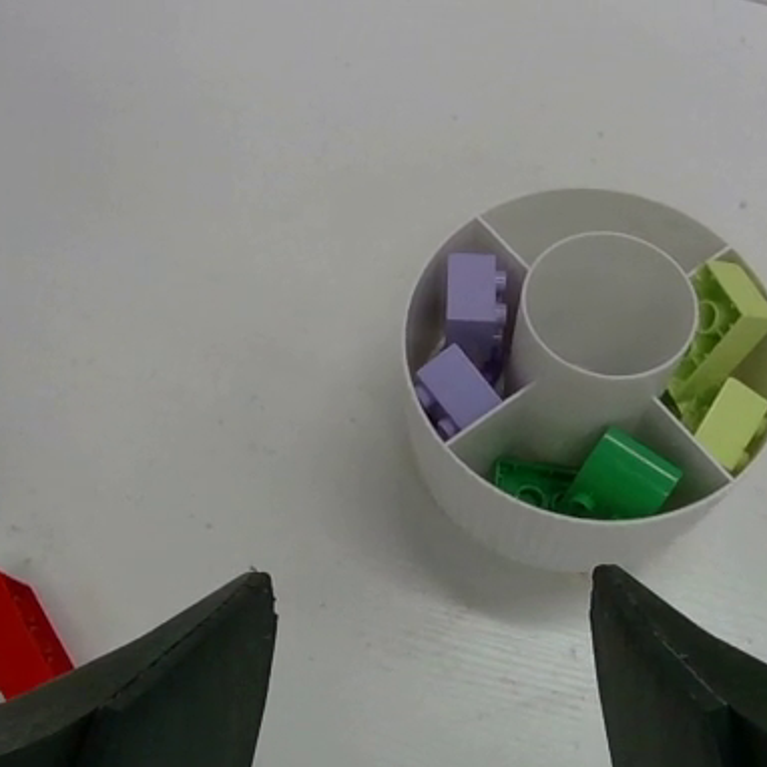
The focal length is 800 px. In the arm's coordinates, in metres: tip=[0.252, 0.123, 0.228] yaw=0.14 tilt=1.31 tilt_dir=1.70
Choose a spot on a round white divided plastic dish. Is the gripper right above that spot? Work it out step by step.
Round white divided plastic dish: at (601, 296)
Going straight down, the gripper lands at: (440, 736)
Offset right in the picture ≈ 0.062 m
Offset up in the picture ≈ 0.148 m
Picture right, in the arm's axes = (cos(yaw), sin(yaw)) = (cos(0.14), sin(0.14)) = (0.990, 0.140)
Picture up, in the arm's axes = (-sin(yaw), cos(yaw)) = (-0.140, 0.990)
Move = offset right * picture right + offset up * picture up = 0.062 * (0.990, 0.140) + 0.148 * (-0.140, 0.990) = (0.041, 0.155) m
Goal = tip + move = (0.252, 0.123) + (0.041, 0.155) = (0.293, 0.278) m
Distance to move = sqrt(0.041^2 + 0.155^2) = 0.160 m
Lined up (within 0.02 m)? 0.160 >= 0.02, so no
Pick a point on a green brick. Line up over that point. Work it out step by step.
Green brick: at (733, 422)
Going straight down, the gripper lands at: (440, 736)
Offset right in the picture ≈ 0.108 m
Offset up in the picture ≈ 0.097 m
Picture right, in the arm's axes = (cos(yaw), sin(yaw)) = (cos(0.14), sin(0.14)) = (0.990, 0.140)
Picture up, in the arm's axes = (-sin(yaw), cos(yaw)) = (-0.140, 0.990)
Move = offset right * picture right + offset up * picture up = 0.108 * (0.990, 0.140) + 0.097 * (-0.140, 0.990) = (0.093, 0.111) m
Goal = tip + move = (0.252, 0.123) + (0.093, 0.111) = (0.345, 0.234) m
Distance to move = sqrt(0.093^2 + 0.111^2) = 0.145 m
Lined up before moving (within 0.02 m)? 0.145 >= 0.02, so no
